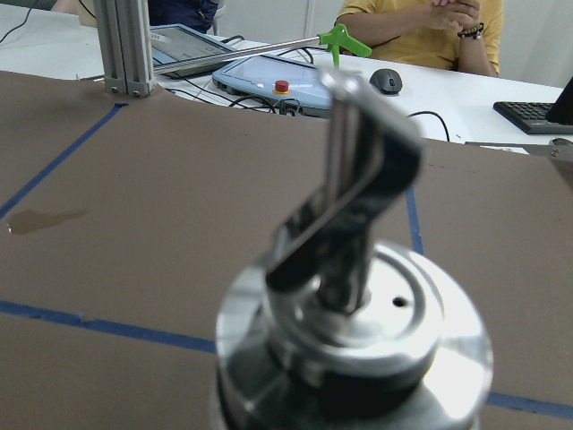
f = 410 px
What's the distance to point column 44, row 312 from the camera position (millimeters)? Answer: Its depth is about 307 mm.
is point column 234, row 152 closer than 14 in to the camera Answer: no
